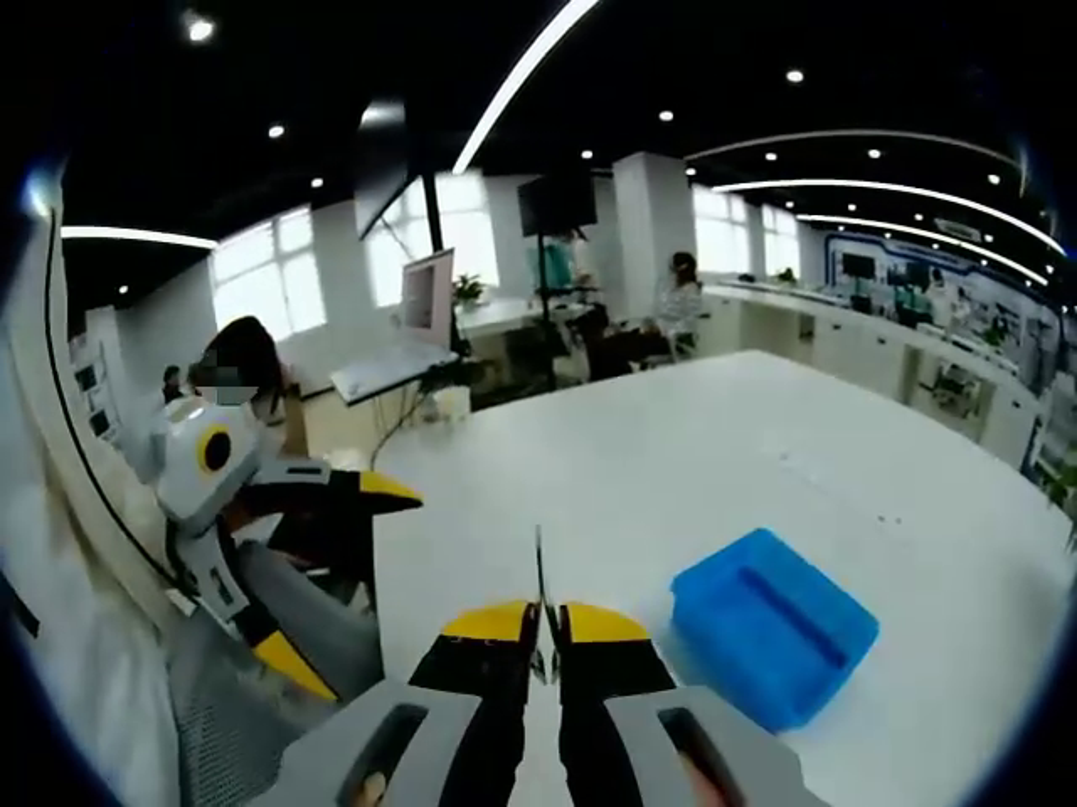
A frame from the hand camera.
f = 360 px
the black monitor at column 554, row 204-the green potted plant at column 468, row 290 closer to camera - The black monitor.
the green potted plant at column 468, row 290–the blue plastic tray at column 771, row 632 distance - 317.0 cm.
